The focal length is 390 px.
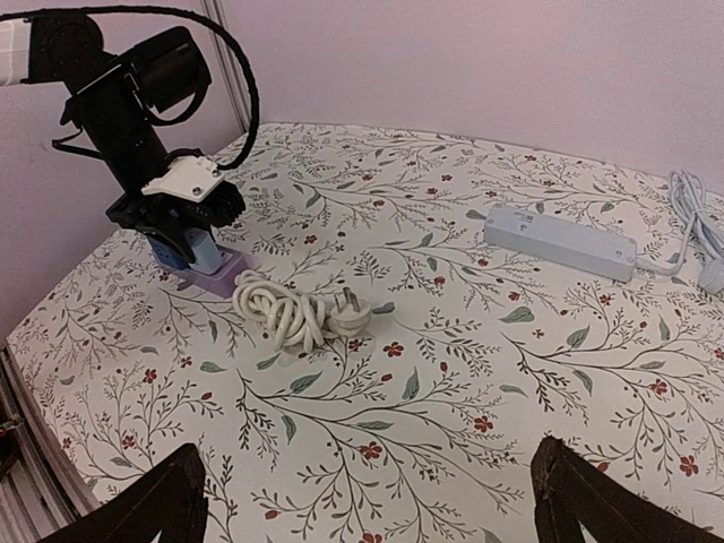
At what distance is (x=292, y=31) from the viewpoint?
25.01 inches

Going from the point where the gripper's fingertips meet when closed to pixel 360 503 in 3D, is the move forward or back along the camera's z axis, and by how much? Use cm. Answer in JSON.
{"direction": "forward", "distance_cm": 14.9}

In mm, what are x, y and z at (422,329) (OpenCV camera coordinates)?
(54, 55, 348)

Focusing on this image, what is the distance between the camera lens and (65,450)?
0.291 metres

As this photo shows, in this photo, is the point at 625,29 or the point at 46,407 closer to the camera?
the point at 46,407

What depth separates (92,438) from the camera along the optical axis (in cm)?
30.2

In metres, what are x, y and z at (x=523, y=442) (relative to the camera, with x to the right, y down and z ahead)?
(0.120, 0.130, 0.253)

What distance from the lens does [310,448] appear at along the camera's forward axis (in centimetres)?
28.0

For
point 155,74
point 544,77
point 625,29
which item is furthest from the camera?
point 544,77

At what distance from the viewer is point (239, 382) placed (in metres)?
0.336

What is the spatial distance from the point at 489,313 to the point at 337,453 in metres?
0.185

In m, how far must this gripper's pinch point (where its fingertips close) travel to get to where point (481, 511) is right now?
0.190

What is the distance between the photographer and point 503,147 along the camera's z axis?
0.576 m

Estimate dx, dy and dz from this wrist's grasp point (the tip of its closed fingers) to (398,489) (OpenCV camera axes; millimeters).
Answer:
(24, 105, 153)

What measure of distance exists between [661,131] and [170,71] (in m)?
0.620

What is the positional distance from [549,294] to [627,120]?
329 mm

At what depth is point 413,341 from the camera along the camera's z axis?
1.119ft

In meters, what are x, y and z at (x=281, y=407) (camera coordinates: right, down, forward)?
(-0.070, 0.118, 0.311)

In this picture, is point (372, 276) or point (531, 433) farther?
point (372, 276)

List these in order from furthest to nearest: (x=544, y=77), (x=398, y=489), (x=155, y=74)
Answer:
(x=544, y=77) → (x=155, y=74) → (x=398, y=489)

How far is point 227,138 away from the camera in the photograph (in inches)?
32.75

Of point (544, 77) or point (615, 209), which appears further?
point (544, 77)

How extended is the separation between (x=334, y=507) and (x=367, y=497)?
0.025m

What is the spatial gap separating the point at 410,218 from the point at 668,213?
0.358 metres

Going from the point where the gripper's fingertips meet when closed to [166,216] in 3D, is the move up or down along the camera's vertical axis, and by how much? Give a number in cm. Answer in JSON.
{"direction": "up", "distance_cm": 10.3}

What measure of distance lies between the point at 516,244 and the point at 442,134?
323 mm

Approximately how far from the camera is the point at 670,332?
286 millimetres
